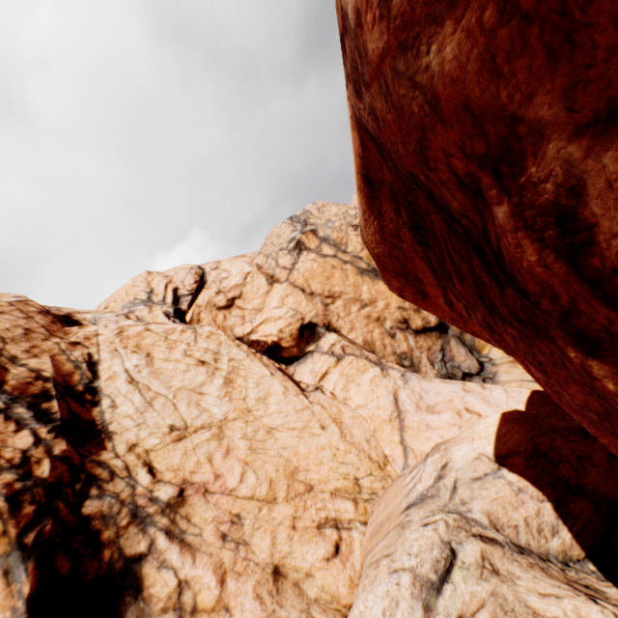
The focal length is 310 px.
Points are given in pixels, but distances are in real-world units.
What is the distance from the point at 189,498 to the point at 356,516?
631 centimetres

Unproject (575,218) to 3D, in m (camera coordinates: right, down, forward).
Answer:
(1.34, -0.46, 1.56)

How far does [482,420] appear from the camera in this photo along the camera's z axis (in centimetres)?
996

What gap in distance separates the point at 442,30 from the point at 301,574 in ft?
42.2

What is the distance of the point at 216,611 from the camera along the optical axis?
30.0 feet

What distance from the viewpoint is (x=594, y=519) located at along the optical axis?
8031 mm

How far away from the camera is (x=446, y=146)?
1.97 m

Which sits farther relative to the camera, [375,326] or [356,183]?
[375,326]

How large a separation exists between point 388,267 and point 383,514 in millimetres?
8976

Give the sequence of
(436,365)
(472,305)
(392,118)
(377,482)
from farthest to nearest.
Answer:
(436,365), (377,482), (472,305), (392,118)

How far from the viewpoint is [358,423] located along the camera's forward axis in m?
15.7

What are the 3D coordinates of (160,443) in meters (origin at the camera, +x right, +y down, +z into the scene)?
(-6.37, 5.79, 13.28)

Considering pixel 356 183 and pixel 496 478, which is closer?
pixel 356 183

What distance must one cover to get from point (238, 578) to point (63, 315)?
696 inches

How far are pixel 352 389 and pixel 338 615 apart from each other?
378 inches

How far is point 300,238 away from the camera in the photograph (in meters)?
25.0

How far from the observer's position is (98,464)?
11117mm

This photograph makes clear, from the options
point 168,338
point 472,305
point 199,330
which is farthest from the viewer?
point 199,330

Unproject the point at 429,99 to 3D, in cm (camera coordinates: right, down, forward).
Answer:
(70, -122, 181)

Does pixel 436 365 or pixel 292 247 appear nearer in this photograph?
pixel 436 365

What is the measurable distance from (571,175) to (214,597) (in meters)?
12.9

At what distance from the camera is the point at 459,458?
29.8 feet

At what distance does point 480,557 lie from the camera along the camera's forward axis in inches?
284
